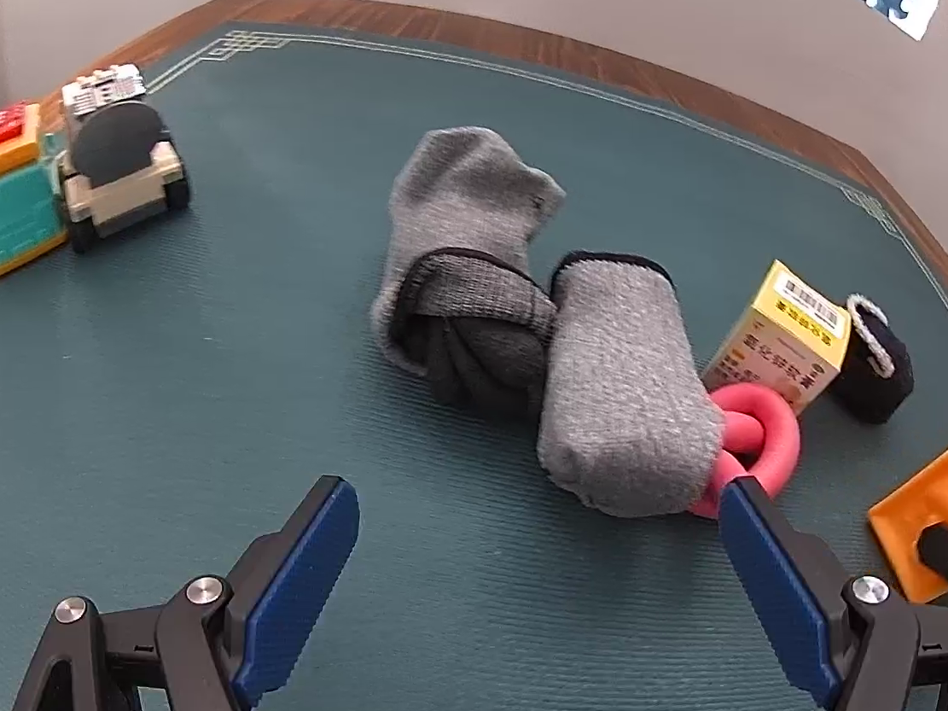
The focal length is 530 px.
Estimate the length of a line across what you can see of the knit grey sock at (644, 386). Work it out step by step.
Physical span ≈ 4.7 cm
Endpoints: (548, 379), (706, 392)
Apparent span = √((706 − 548)² + (392 − 379)²) = 159 px
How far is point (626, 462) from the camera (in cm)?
13.0
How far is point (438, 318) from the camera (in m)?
0.16
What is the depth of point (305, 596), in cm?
8.1
